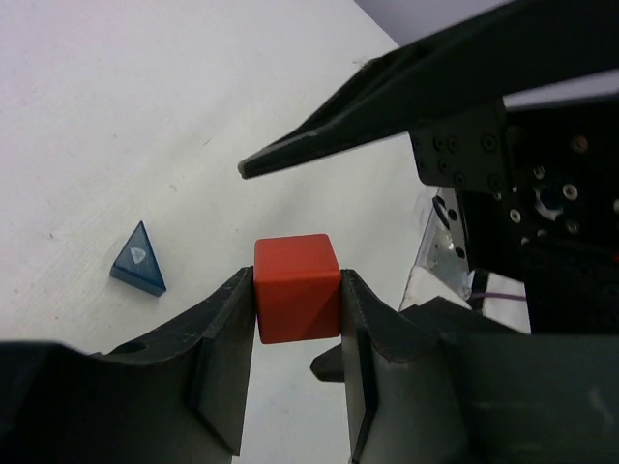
Q1. I'd like to know which is nearer the camera: the blue wedge at [138, 259] or the red cube at [297, 287]. Answer in JSON.
A1. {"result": "red cube"}

Q2. How far away from the viewer does the surface at [142, 182] sit in centimetres? Answer in JSON.
A2. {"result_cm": 32.5}

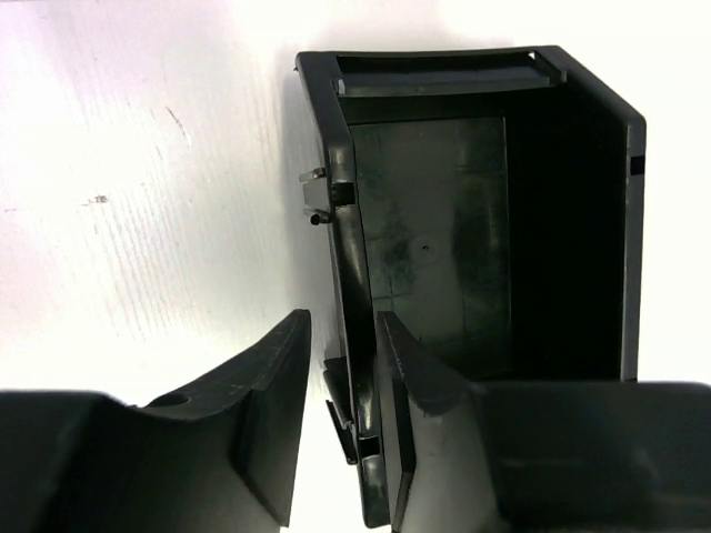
Q3. I'd like to know which is nearer the camera: the surface at [218, 32] or the black tray at [443, 222]. Answer in JSON.
A3. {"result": "surface at [218, 32]"}

Q4. How far away from the viewer does the surface at [651, 241] sit in centimetres? Answer in JSON.
A4. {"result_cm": 26.5}

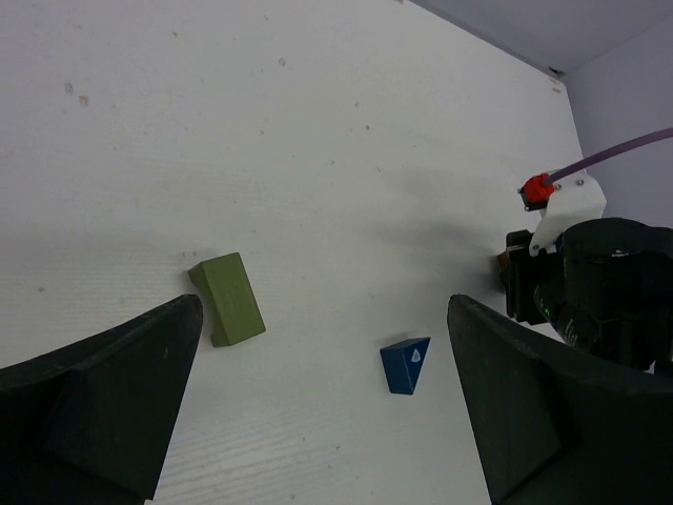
Q5. I'd like to know which is nearer the camera: the blue wedge at [405, 364] or the surface at [387, 174]. Answer in JSON.
A5. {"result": "blue wedge at [405, 364]"}

Q6. How far away from the viewer does the surface at [97, 359] sit in centimetres? Answer in JSON.
A6. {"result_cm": 8.8}

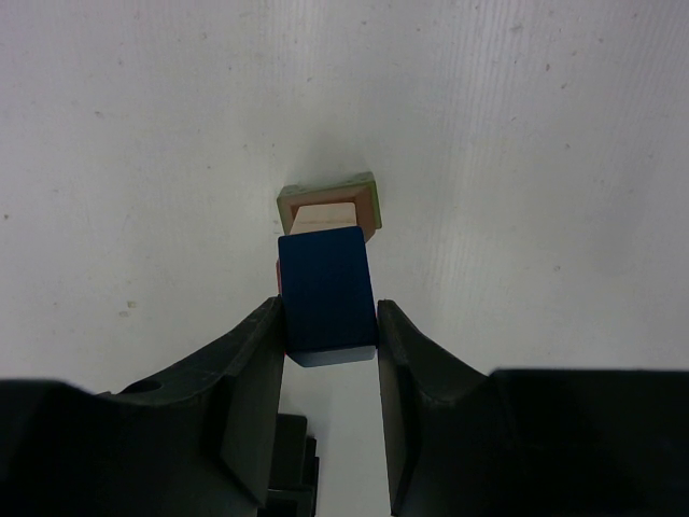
Q7. I'd like to know which is nearer the camera: the surface at [562, 251] or the tan cube at [326, 219]. Answer in JSON.
A7. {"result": "tan cube at [326, 219]"}

Q8. How far away from the viewer does the blue wedge at [326, 285] sit in centimetres? Answer in JSON.
A8. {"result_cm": 14.1}

